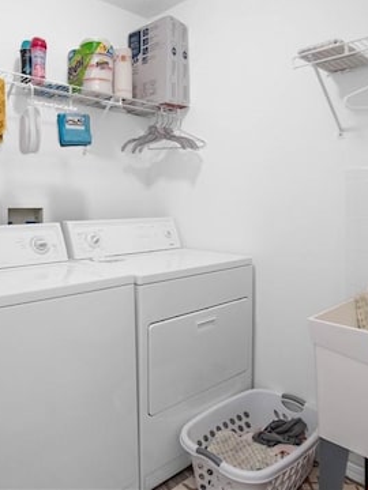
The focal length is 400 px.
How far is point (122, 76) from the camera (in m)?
2.266
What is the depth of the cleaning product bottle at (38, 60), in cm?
196.8
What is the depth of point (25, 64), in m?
1.998
